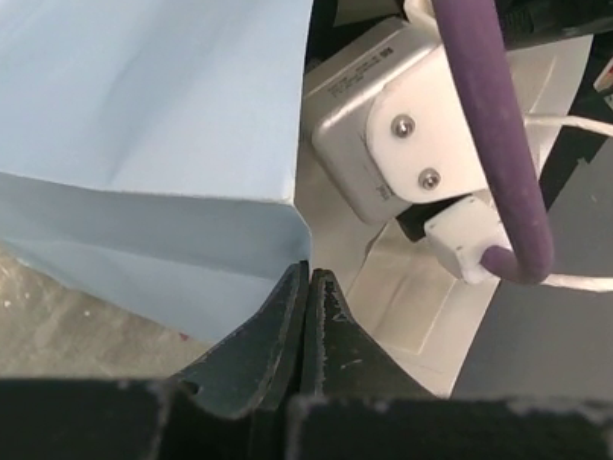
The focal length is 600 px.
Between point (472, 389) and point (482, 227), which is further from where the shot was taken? Point (472, 389).
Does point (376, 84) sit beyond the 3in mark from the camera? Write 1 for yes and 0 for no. 1
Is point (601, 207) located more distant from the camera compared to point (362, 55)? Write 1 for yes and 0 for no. 1
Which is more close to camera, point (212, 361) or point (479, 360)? Point (212, 361).
